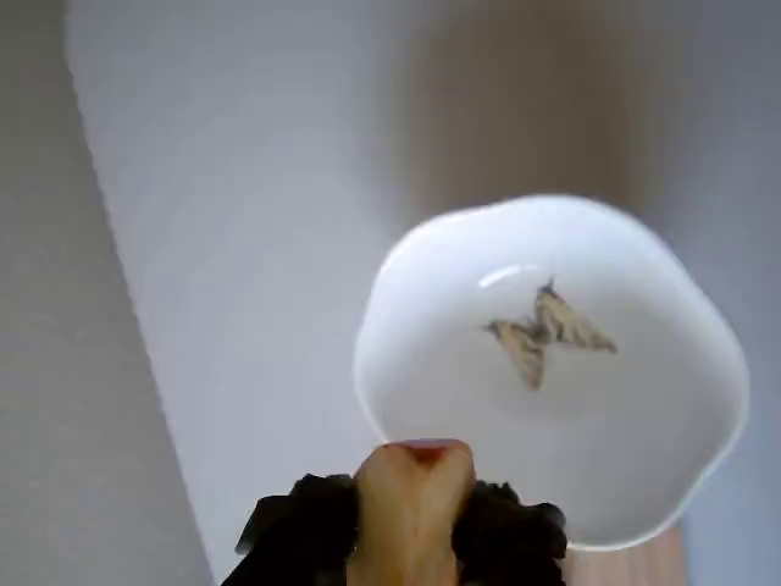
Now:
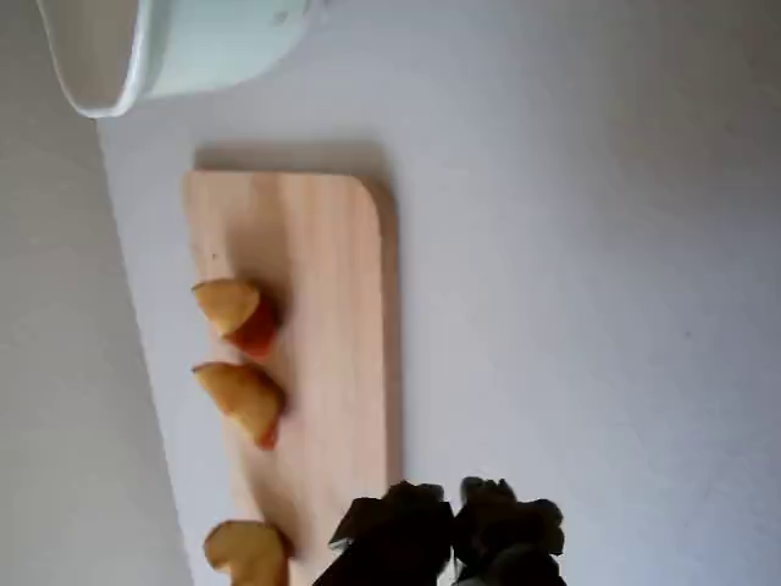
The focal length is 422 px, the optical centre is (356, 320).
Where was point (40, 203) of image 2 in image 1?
[151, 457]
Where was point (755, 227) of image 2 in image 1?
out of view
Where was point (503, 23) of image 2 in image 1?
[769, 340]
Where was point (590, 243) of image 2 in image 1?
out of view
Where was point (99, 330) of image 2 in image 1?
[216, 568]
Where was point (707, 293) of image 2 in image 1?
out of view
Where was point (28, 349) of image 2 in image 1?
out of view
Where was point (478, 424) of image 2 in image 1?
out of view
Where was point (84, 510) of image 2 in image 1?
out of view
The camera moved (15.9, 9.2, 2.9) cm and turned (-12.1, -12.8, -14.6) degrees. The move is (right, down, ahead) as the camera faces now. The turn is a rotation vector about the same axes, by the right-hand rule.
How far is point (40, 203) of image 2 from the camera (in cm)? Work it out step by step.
Match in image 1: (151, 457)
Lens distortion: small
Corrected for the turn = (151, 457) rotated by (12.1, 12.8, 14.6) degrees = (248, 319)
Disparity in x = 248 − 40 = 208 px
Pixels from centre = 248 − 356 = -108 px
Depth = (focal length × move right − pixels from centre × move ahead) ÷ disparity = (422 × 15.9 − (-108) × 2.9) ÷ 208 = (6709.8 − (-313.2)) ÷ 208 = 7023 ÷ 208 = 33.8 cm
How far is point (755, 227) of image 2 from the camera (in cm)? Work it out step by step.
Match in image 1: out of view, so can't triangulate
Depth by eye ≈ 7.8 cm
